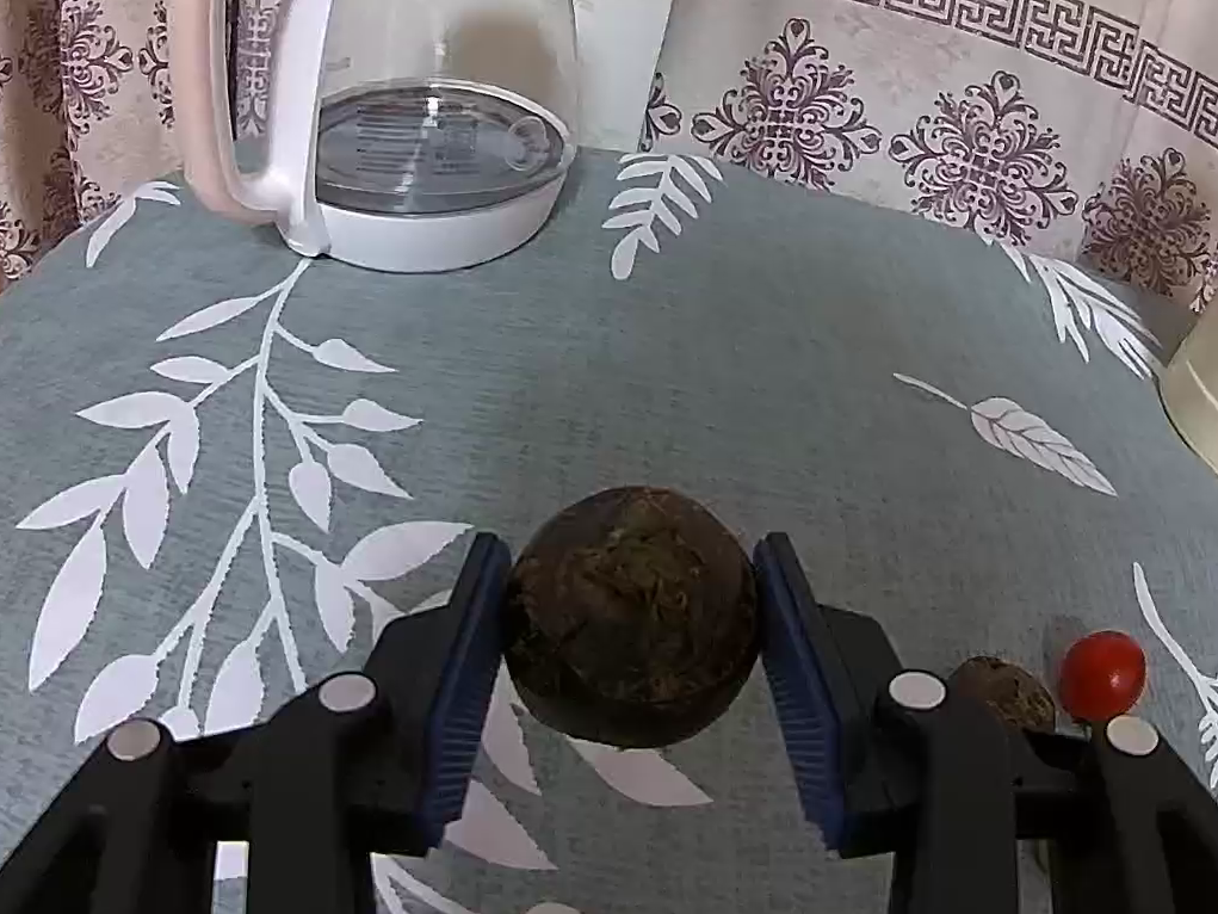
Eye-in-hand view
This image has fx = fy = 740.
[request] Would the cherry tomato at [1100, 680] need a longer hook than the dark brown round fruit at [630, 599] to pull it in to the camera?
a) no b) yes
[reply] b)
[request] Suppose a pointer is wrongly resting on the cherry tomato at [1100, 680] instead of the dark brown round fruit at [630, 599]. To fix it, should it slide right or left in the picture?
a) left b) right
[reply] a)
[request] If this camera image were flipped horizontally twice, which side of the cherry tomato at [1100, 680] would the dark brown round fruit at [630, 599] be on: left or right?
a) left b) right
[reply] a)
